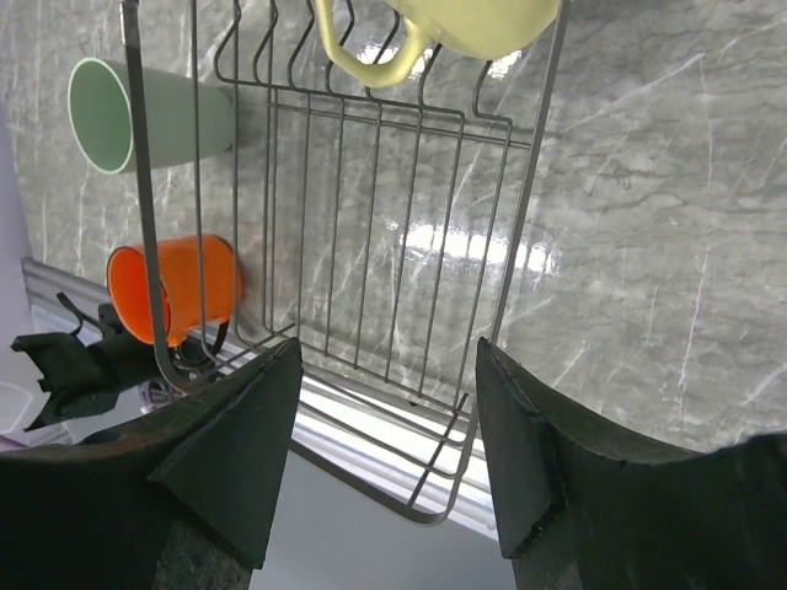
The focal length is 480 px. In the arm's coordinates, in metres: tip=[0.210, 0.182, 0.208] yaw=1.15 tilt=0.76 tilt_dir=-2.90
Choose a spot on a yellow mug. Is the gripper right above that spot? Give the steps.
Yellow mug: at (485, 30)
Spot straight below the gripper: (554, 242)
Offset right in the image ≈ -0.008 m
Offset up in the image ≈ 0.105 m
Image right, in the arm's axes = (cos(yaw), sin(yaw)) = (cos(1.15), sin(1.15)) = (0.408, 0.913)
Image up, in the arm's axes = (-sin(yaw), cos(yaw)) = (-0.913, 0.408)
Move = offset right · image right + offset up · image up = -0.008 · (0.408, 0.913) + 0.105 · (-0.913, 0.408) = (-0.099, 0.036) m
Target = tip + move = (0.210, 0.182) + (-0.099, 0.036) = (0.111, 0.218) m
Length of the move = √((-0.099)² + 0.036²) = 0.105 m
Lined up (within 0.02 m)? 0.105 ≥ 0.02, so no
